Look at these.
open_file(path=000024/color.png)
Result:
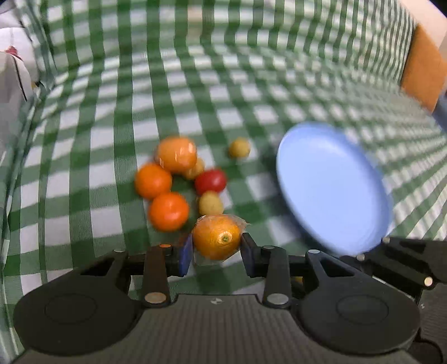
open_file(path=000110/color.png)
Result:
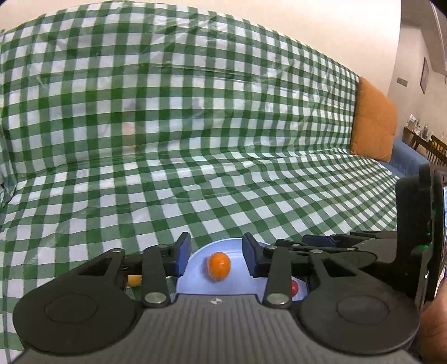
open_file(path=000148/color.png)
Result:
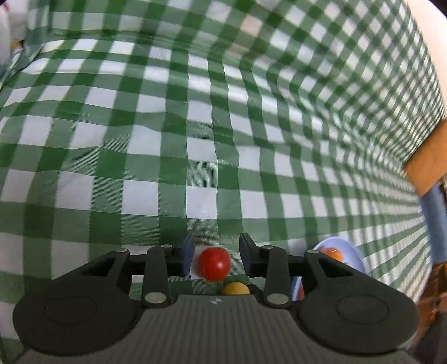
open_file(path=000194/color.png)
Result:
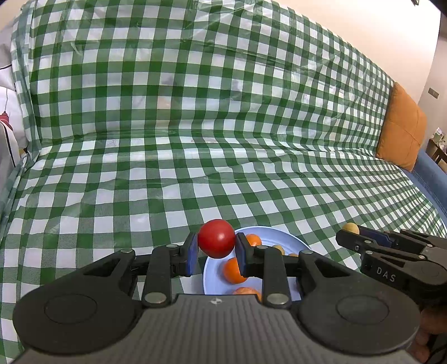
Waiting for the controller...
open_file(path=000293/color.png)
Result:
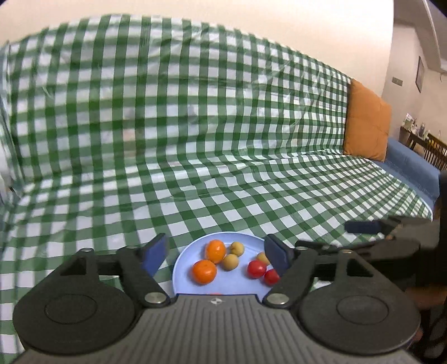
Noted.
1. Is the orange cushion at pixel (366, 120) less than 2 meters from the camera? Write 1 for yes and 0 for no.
1
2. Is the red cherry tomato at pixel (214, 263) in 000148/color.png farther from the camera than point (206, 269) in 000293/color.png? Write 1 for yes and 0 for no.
0
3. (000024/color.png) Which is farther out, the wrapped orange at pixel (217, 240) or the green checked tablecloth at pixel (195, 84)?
the green checked tablecloth
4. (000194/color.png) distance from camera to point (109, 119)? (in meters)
0.432 meters
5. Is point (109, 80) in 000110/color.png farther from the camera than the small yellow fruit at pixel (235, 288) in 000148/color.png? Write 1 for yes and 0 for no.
1
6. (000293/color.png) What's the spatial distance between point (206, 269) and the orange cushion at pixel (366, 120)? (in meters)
1.195 meters
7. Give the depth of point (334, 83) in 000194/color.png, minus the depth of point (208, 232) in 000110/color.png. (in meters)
0.226 meters
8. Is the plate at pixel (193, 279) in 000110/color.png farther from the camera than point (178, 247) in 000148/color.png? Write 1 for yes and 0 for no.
1
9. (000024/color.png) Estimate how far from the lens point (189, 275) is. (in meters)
0.184 meters
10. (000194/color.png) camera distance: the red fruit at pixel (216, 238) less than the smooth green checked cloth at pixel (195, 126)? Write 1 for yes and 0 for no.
1
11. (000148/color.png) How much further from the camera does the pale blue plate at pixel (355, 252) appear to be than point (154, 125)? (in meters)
0.046 meters
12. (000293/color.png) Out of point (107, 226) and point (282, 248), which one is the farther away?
point (107, 226)
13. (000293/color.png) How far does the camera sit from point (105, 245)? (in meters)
0.327 meters
